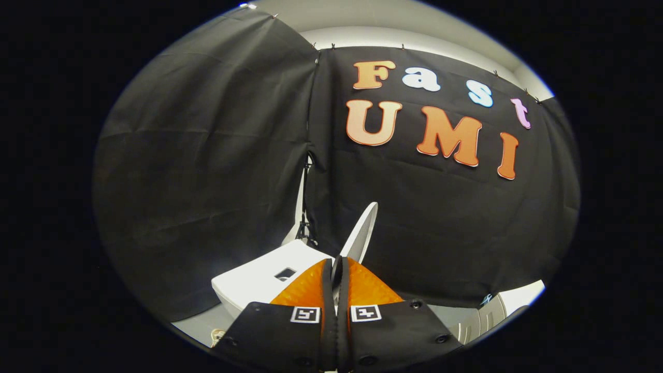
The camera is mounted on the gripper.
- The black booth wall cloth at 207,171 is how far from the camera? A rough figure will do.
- About 629 mm.
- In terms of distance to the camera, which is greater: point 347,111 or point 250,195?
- Point 347,111 is further.
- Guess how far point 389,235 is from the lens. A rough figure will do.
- Maybe 1051 mm.
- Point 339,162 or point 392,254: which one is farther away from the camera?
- Farther: point 339,162
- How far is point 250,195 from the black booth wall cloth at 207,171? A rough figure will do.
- Roughly 349 mm.
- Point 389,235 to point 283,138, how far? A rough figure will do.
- Around 1050 mm.
